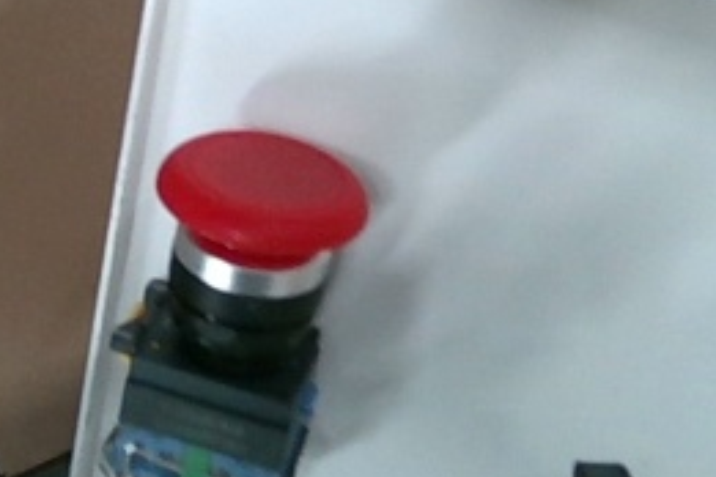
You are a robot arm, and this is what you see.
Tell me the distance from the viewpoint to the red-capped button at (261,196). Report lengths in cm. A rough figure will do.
Approximately 20 cm.
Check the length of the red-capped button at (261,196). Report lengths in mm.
Estimated 40 mm.
